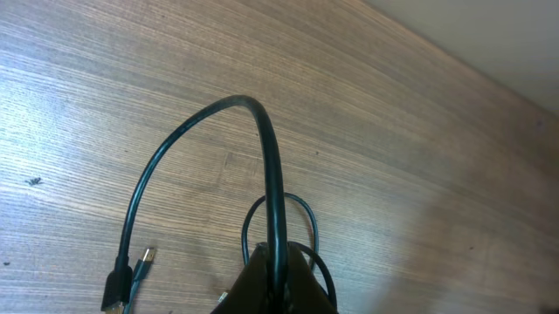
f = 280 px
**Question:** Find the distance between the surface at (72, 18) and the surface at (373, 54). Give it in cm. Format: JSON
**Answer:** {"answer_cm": 38.0}

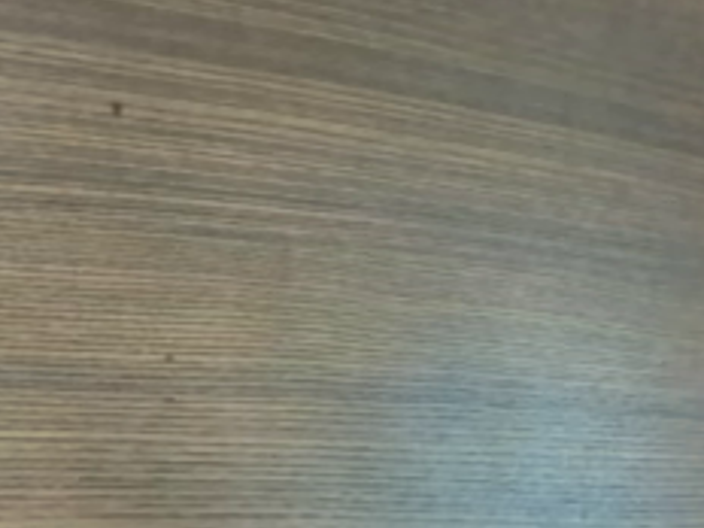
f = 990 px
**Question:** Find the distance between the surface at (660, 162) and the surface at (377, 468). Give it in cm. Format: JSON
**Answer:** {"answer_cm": 16.2}

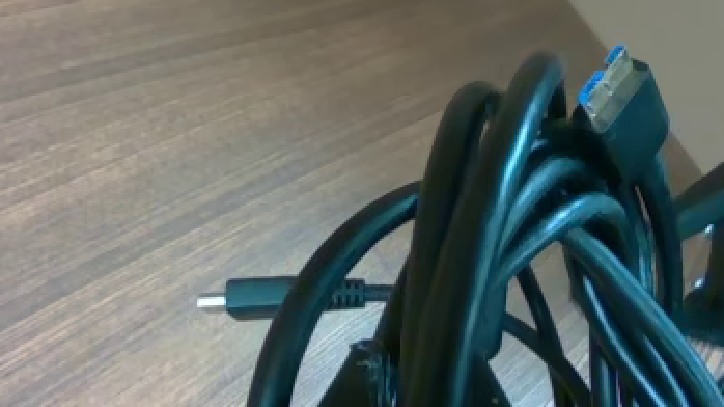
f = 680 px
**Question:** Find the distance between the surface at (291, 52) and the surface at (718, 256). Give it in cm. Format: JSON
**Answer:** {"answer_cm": 43.4}

